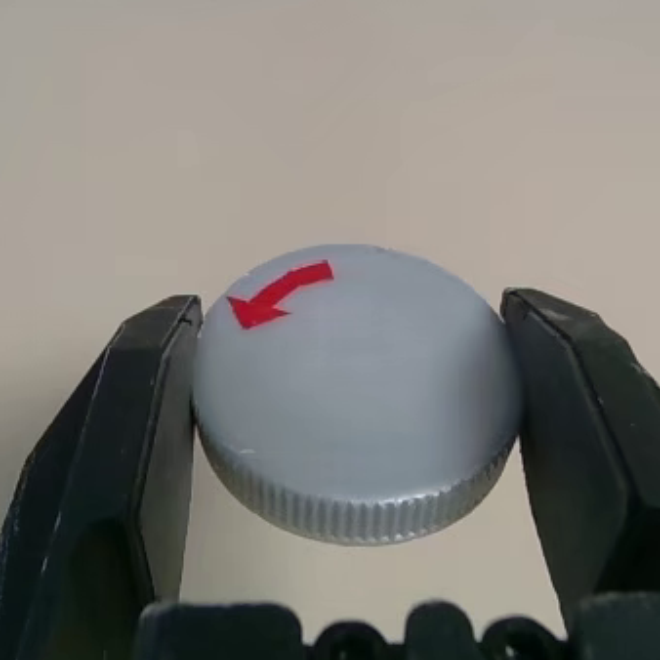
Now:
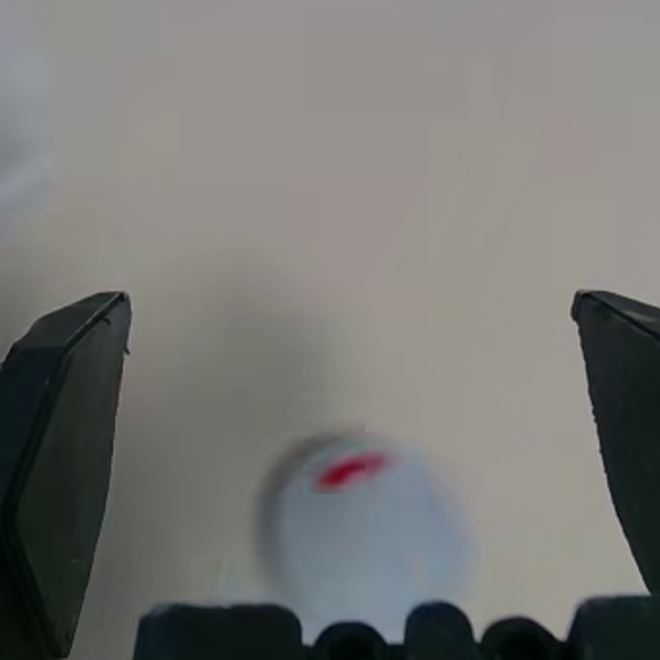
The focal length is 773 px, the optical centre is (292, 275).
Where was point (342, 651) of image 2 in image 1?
on the gripper
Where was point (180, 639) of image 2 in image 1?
on the gripper
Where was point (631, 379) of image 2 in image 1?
on the gripper
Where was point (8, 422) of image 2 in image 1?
on the gripper
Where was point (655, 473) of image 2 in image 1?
on the gripper
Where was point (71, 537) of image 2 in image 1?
on the gripper
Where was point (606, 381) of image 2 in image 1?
on the gripper
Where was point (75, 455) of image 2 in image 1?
on the gripper
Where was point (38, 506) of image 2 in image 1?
on the gripper
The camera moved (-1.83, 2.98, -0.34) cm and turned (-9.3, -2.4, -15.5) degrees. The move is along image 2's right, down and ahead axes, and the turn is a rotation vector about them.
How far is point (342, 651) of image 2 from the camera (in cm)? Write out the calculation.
In image 1: it moves with the camera, so can't triangulate
Estimated depth ≈ 6.2 cm
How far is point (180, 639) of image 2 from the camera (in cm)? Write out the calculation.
In image 1: it moves with the camera, so can't triangulate
Estimated depth ≈ 6.0 cm
